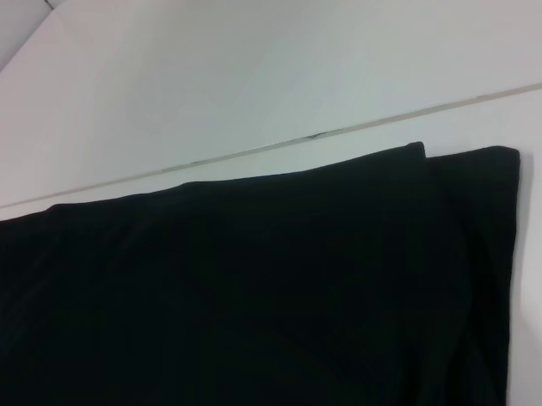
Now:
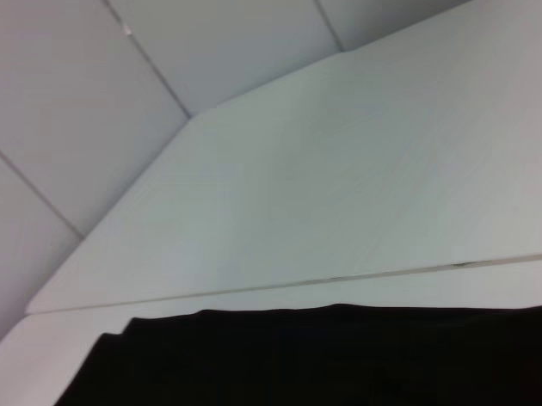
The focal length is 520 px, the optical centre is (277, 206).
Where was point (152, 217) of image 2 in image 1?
[6, 116]
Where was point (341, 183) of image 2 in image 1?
[205, 67]
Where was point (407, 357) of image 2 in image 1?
[255, 226]
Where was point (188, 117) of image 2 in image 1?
[51, 8]
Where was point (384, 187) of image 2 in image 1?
[248, 68]
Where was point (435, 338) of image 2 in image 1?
[282, 206]
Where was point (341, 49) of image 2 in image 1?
out of view
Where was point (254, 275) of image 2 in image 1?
[112, 166]
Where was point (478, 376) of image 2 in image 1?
[317, 235]
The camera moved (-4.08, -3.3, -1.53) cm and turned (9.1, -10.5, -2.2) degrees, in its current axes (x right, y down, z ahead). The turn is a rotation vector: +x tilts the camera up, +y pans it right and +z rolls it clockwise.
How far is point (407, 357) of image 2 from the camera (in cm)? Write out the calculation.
Match in image 1: (255, 226)
Lens distortion: small
Without the rotation = (255, 226) rotated by (-9.1, 10.5, 2.2) degrees = (349, 312)
Shift in x = 349 - 407 = -58 px
Pixels from centre = 349 - 277 = 72 px
Depth = (focal length * move right - pixels from centre * move ahead) / shift = (520 * (-4.08) - 72 * (-1.53)) / (-58) = (-2121.6 - (-110.16)) / (-58) = -2011.44 / (-58) = 34.7 cm
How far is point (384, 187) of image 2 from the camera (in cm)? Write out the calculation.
Match in image 1: (248, 68)
Lens distortion: small
Without the rotation = (248, 68) rotated by (-9.1, 10.5, 2.2) degrees = (347, 154)
Shift in x = 347 - 384 = -37 px
Pixels from centre = 347 - 277 = 70 px
Depth = (focal length * move right - pixels from centre * move ahead) / shift = (520 * (-4.08) - 70 * (-1.53)) / (-37) = (-2121.6 - (-107.1)) / (-37) = -2014.5 / (-37) = 54.4 cm
